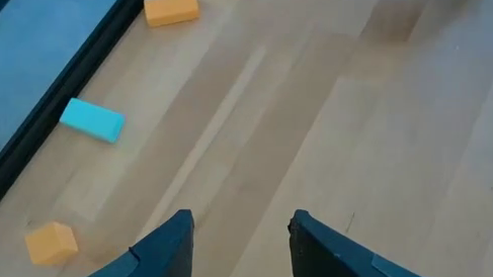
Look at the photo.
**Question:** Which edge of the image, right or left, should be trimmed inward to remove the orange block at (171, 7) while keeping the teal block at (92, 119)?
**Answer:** right

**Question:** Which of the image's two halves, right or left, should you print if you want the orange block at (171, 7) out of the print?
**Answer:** right

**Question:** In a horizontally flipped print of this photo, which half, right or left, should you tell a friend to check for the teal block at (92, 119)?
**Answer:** right

